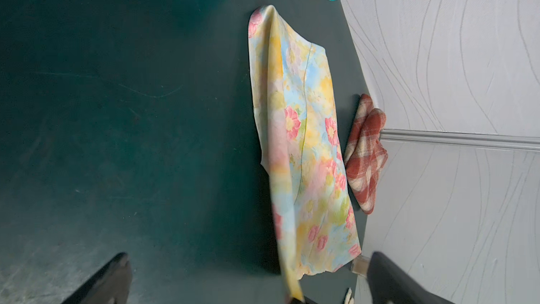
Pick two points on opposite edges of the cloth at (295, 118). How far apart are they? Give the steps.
Real size ≈ 37.7 cm
Endpoints: (277, 12), (322, 271)
Size in pixels = √((322 − 277)² + (271 − 12)²) = 263 px
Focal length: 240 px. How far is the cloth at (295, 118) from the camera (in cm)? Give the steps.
Distance = focal length × real size / size in pixels = 240 × 37.7 / 263 = 34.4 cm
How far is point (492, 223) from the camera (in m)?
0.637
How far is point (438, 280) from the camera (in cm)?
64.0
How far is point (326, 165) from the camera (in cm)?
37.9
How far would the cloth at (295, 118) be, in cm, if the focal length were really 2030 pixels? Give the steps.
Distance = focal length × real size / size in pixels = 2030 × 37.7 / 263 = 291.0 cm
